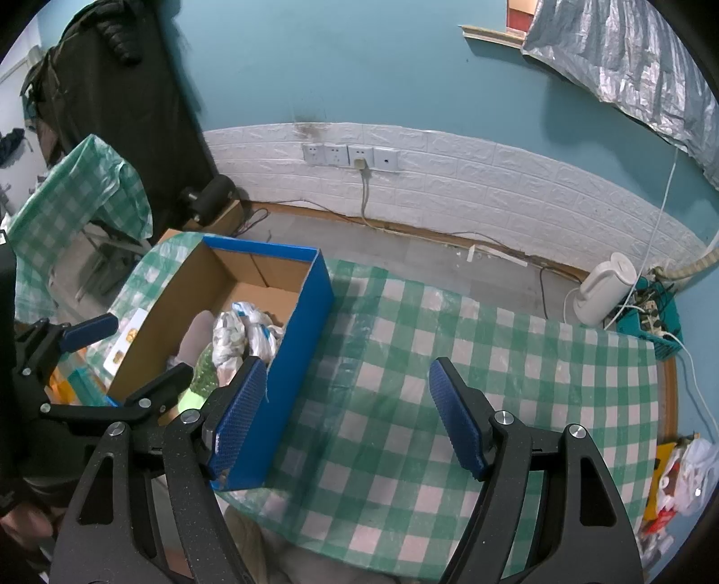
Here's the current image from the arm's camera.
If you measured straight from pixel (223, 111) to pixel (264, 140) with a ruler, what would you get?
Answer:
That's roughly 21.9 cm.
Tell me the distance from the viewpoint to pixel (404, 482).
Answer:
Looks like 27.7 cm.
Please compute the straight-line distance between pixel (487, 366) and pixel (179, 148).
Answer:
~122.6 cm
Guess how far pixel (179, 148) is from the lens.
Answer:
86.2 cm or so.
